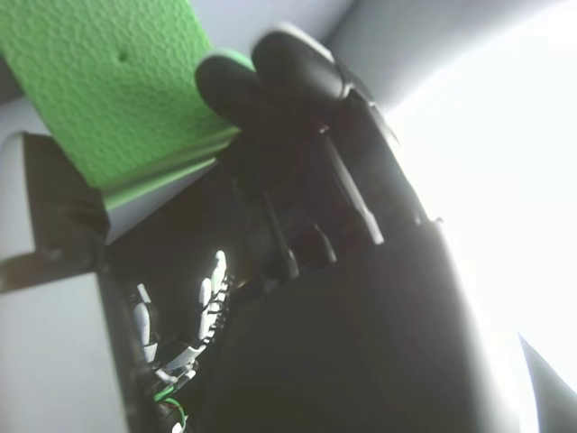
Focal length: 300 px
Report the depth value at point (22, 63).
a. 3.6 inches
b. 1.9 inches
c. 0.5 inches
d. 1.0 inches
a
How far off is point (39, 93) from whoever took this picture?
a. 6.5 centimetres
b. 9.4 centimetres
b
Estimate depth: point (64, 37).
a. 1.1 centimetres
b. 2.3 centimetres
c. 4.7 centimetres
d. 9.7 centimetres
d
